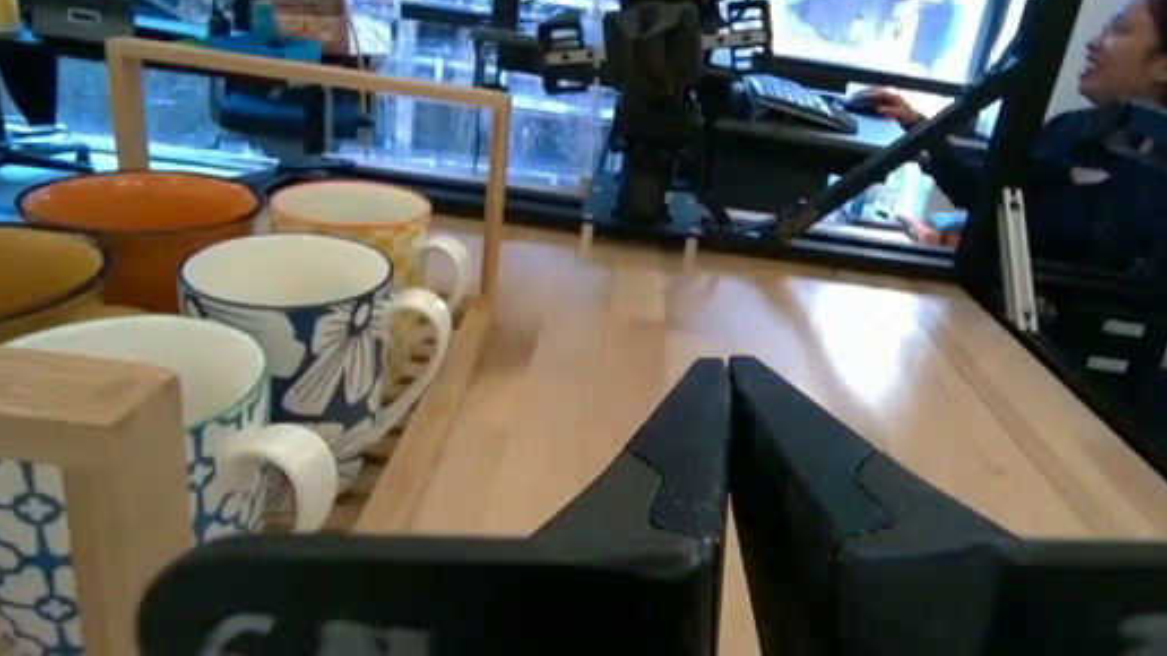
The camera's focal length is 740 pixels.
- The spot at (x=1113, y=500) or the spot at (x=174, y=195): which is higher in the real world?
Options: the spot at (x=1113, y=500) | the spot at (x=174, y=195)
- the spot at (x=174, y=195)
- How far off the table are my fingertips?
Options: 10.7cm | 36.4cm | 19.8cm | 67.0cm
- 19.8cm
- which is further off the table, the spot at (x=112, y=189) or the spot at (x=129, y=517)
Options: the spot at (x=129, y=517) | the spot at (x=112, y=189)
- the spot at (x=129, y=517)
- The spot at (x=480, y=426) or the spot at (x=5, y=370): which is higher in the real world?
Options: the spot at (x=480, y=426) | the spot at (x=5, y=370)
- the spot at (x=5, y=370)
